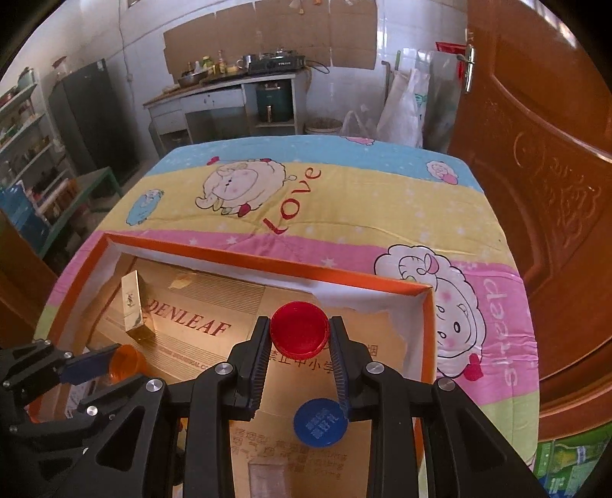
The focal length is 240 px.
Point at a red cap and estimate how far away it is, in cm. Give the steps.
Position in the image: (298, 325)
Endpoints: (299, 301), (299, 359)
Span in the image = 359 − 301 = 58 px
Real span ≈ 3.0 cm
Distance from the camera = focal length × real span / span in the image = 240 × 3.0 / 58 = 12.4 cm
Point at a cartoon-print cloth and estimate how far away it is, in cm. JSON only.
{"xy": [358, 204], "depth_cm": 22.7}
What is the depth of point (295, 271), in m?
0.15
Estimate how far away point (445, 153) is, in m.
1.05
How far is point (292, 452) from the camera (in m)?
0.10
